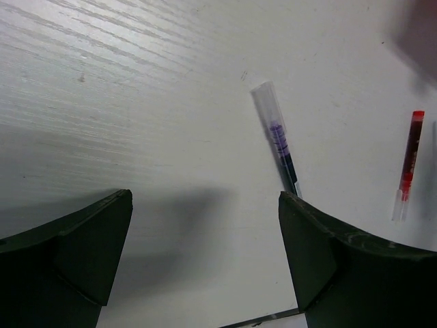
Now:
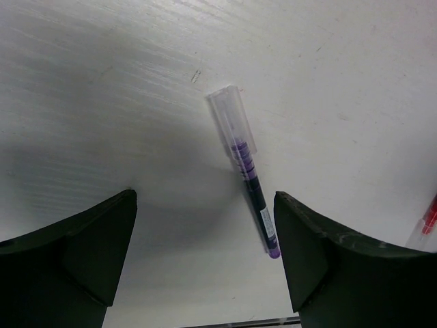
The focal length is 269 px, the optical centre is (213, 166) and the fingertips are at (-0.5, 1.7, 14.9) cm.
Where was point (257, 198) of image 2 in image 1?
[290, 172]
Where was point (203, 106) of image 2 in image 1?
[249, 99]
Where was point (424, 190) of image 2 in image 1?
[396, 164]
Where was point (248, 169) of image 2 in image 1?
[283, 146]
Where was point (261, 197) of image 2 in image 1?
[293, 171]
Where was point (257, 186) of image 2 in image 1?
[290, 162]
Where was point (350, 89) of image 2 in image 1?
[336, 83]
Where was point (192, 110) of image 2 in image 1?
[242, 103]
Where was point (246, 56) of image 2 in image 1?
[274, 60]
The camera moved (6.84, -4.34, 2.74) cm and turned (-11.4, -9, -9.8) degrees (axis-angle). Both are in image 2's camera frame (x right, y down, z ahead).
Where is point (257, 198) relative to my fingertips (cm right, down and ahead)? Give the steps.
Match in image 1: (290, 172)
Lens distortion: small
Without the rotation = (290, 172) rotated by (11.4, 9, 9.8) degrees = (342, 135)
Parallax in x = 342 - 257 = 85 px
Pixels from centre = 342 - 213 = 129 px
Depth = (focal length * move right - pixels from centre * move ahead) / parallax = (269 * 6.84 - 129 * 2.74) / 85 = (1839.96 - 353.46) / 85 = 1486.5 / 85 = 17.5 cm
Right of the camera = (x - centre x) * depth / focal length = (257 - 213) * 17.5 / 269 = 2.9 cm
Down from the camera = (y - centre y) * depth / focal length = (198 - 166) * 17.5 / 269 = 2.1 cm
Offset = (right, down, depth) - fingertips = (2.9, 2.1, 17.5) - (-0.5, 1.7, 14.9) = (3.4, 0.4, 2.6) cm
Between the fingers? no
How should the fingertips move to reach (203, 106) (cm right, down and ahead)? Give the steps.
Match in image 1: (249, 99)
Lens distortion: small
Without the rotation = (249, 99) rotated by (11.4, 9, 9.8) degrees = (315, 47)
Parallax in x = 315 - 203 = 112 px
Pixels from centre = 315 - 213 = 102 px
Depth = (focal length * move right - pixels from centre * move ahead) / parallax = (269 * 6.84 - 102 * 2.74) / 112 = (1839.96 - 279.48) / 112 = 1560.48 / 112 = 13.9 cm
Right of the camera = (x - centre x) * depth / focal length = (203 - 213) * 13.9 / 269 = -0.5 cm
Down from the camera = (y - centre y) * depth / focal length = (106 - 166) * 13.9 / 269 = -3.1 cm
Offset = (right, down, depth) - fingertips = (-0.5, -3.1, 13.9) - (-0.5, 1.7, 14.9) = (0.0, -4.8, -1.0) cm
Between the fingers? no
